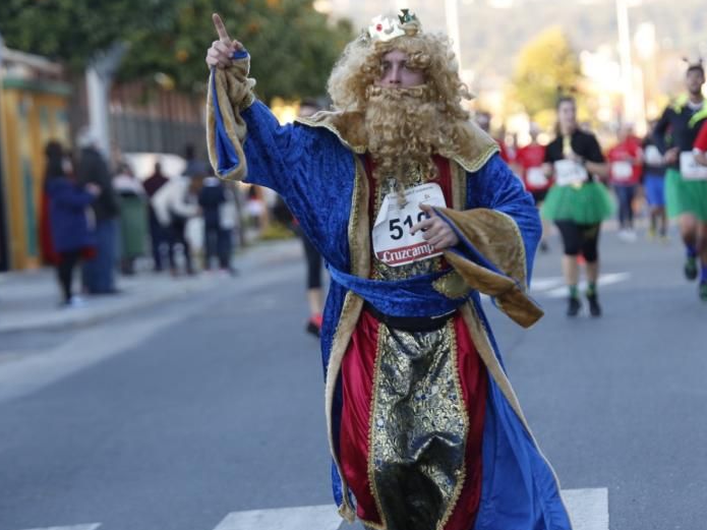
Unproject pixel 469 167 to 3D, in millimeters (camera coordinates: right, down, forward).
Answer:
(373, -314, 6409)

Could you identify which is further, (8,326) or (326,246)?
(8,326)

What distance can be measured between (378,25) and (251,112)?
497mm

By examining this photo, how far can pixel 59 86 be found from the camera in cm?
3091

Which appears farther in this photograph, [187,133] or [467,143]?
[187,133]

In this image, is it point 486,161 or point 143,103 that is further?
point 143,103

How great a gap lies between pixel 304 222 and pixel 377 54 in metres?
0.59

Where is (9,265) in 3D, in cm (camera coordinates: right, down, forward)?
(-486, 0, 2837)

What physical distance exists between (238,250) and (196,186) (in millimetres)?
8717

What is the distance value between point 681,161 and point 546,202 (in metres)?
1.52

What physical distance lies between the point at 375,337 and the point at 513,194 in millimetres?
644

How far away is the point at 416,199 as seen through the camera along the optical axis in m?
6.40

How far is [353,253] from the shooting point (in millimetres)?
6422

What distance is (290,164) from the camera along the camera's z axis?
642cm

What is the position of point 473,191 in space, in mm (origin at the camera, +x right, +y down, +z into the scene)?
(391, -239, 6491)

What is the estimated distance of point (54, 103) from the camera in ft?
101

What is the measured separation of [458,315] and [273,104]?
46507 mm

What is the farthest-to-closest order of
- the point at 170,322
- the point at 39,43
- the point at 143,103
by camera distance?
the point at 143,103
the point at 39,43
the point at 170,322

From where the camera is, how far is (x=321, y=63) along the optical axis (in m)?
52.8

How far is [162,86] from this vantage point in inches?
1933

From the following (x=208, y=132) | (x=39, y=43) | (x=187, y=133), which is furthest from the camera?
(x=187, y=133)

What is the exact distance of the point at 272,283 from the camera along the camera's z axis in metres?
26.9

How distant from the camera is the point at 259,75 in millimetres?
45608
